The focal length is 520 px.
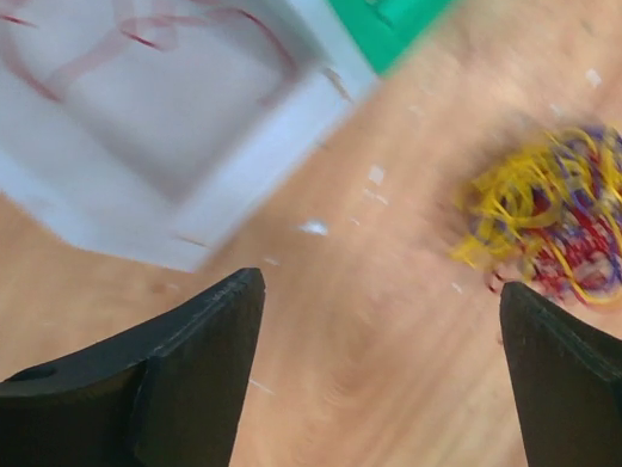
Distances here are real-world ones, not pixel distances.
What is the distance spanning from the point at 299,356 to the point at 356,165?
0.110 meters

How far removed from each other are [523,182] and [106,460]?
209 mm

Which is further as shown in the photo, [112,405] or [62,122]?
[62,122]

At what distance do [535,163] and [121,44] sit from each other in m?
0.196

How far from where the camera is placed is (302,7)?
0.170 m

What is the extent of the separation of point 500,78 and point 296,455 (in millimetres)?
239

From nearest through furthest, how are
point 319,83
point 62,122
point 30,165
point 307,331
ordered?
point 30,165
point 319,83
point 62,122
point 307,331

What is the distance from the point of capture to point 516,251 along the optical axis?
234 mm

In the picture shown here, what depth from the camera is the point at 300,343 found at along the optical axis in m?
0.287

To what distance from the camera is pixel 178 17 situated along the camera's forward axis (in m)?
0.239

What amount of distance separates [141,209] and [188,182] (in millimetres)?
37

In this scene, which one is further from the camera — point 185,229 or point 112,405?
point 185,229

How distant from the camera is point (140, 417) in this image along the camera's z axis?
82 mm

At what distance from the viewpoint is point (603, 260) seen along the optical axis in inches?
8.37

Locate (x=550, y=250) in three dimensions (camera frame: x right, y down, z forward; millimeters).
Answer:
(108, 8, 221)

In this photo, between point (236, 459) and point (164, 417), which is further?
point (236, 459)

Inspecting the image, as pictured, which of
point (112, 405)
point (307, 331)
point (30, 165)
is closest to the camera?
point (112, 405)

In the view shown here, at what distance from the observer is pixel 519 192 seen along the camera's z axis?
0.232 m

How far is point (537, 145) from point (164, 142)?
7.39 inches

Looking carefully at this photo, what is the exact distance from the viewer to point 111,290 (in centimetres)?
27.5

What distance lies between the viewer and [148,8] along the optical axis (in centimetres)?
23.8

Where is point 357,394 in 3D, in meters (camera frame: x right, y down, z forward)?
(0.027, 0.092, 0.297)

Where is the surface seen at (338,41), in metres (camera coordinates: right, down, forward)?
(0.010, -0.071, 0.189)
